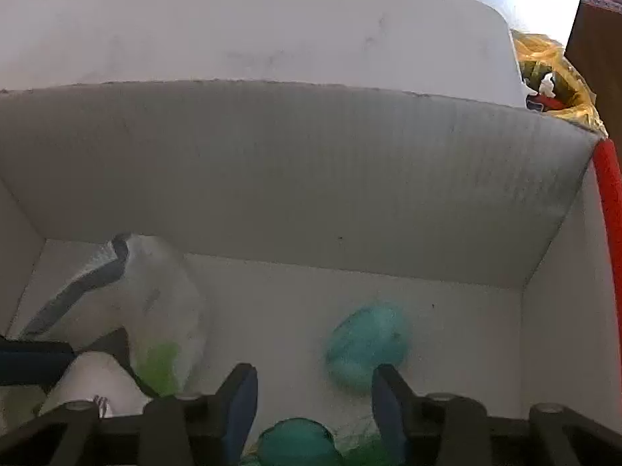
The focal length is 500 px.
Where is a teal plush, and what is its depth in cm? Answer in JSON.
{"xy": [369, 339], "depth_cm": 20.9}
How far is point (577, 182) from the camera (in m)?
0.172
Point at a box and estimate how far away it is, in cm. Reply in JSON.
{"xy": [307, 203], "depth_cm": 21.7}
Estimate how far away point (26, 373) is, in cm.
14.8
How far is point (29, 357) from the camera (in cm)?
14.8
